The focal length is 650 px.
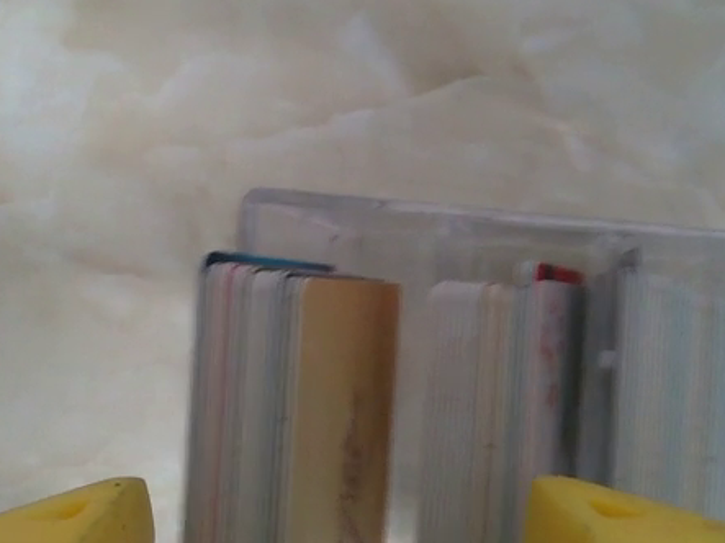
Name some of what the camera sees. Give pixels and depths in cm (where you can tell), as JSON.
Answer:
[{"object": "credit cards", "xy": [287, 455], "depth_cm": 9.7}, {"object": "clear rack", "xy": [499, 216]}]

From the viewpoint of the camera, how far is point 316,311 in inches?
3.97

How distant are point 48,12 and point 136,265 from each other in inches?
2.73

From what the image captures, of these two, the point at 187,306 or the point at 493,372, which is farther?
the point at 187,306

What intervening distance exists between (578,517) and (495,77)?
0.402ft

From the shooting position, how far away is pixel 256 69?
0.165 metres

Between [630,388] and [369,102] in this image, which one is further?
[369,102]

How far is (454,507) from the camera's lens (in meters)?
0.110

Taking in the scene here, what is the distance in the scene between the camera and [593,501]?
0.082m

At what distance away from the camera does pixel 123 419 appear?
6.37 inches

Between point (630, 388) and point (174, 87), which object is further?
point (174, 87)

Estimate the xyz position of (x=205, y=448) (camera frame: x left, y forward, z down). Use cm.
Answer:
(2.4, 9.9, 2.7)

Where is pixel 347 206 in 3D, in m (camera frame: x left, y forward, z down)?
(0.004, 0.166, -0.017)

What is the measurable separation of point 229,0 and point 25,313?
0.096 meters

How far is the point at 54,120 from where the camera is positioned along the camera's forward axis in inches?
6.32

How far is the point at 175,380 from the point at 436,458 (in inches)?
3.11

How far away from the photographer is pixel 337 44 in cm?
16.6

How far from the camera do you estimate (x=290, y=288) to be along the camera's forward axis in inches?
3.90
